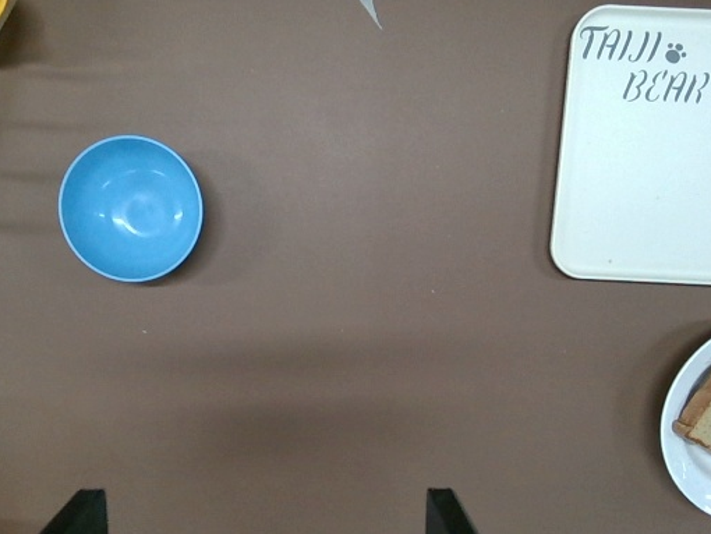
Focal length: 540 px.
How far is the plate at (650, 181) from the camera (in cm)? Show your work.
True size ≈ 26.5 cm
Opposite edges: (646, 280), (658, 7)
Size in the image = √((658 − 646)² + (280 − 7)²) = 273 px
Depth = focal length × true size ÷ size in the image = 540 × 26.5 ÷ 273 = 52.4 cm
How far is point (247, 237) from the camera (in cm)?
54.6
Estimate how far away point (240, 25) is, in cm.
52.3
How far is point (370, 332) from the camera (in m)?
0.556
